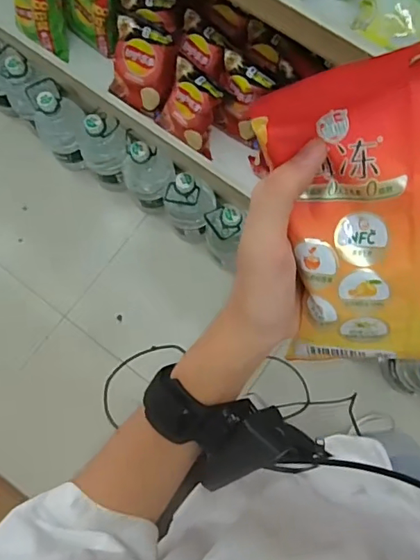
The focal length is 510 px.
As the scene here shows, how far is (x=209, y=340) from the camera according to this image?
32.0 cm

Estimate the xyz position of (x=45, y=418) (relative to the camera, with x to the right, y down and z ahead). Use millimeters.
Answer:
(-501, 421, 1584)

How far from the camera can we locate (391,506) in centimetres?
47.8

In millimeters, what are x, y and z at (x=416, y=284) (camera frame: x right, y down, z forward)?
(113, 2, 276)

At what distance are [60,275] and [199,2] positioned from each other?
101.6 cm

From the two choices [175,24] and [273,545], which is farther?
[175,24]

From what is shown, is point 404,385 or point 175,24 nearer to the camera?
point 175,24

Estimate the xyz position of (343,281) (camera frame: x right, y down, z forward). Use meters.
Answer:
(0.075, 0.000, 0.285)

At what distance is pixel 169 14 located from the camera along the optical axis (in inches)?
42.80

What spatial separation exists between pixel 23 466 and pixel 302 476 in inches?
51.90

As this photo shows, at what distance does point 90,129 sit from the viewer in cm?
141.9

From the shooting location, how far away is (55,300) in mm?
1719

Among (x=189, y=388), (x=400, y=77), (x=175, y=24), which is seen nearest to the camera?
(x=400, y=77)

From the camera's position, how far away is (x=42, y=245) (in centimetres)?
172.3

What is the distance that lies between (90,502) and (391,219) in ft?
0.866

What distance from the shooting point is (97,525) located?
0.342 metres

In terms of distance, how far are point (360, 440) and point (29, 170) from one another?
56.80 inches

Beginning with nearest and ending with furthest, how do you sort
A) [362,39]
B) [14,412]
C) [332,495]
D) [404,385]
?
[332,495]
[362,39]
[404,385]
[14,412]

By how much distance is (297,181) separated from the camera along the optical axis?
0.870 feet

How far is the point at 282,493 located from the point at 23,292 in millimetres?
1386

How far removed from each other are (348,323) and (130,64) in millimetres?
997

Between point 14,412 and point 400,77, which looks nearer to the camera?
point 400,77

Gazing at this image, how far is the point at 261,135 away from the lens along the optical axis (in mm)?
261
